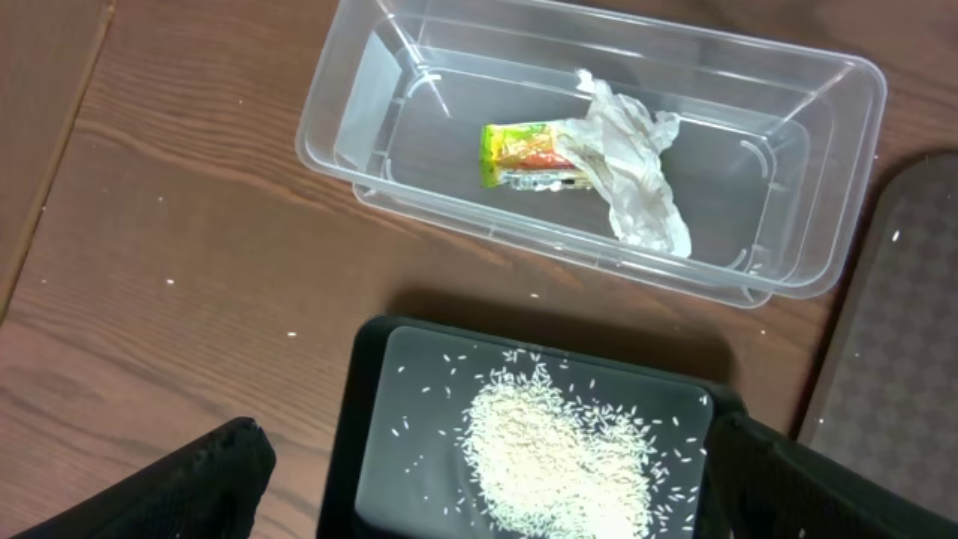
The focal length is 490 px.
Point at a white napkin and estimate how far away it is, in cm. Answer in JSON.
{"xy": [609, 142], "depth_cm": 31.9}
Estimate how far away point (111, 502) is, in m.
0.06
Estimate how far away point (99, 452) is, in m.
0.43
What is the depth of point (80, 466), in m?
0.44
